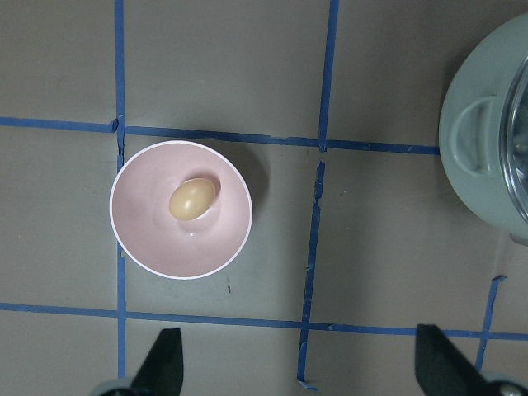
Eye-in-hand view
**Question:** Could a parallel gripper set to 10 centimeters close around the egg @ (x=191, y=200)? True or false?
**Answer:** true

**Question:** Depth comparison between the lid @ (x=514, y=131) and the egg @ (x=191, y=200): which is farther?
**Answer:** the egg

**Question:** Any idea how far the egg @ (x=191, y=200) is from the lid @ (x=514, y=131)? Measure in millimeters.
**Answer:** 317 millimeters

